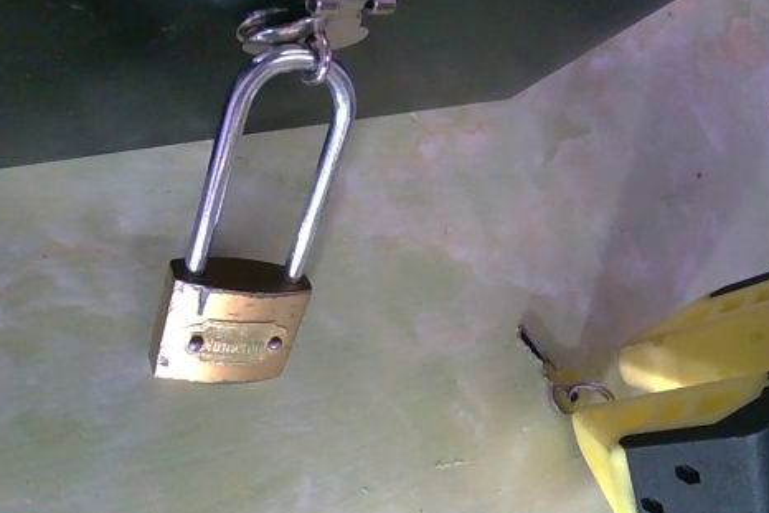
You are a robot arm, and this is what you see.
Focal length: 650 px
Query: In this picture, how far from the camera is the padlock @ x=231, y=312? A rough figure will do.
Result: 13 cm
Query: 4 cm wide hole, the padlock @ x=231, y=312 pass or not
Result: yes
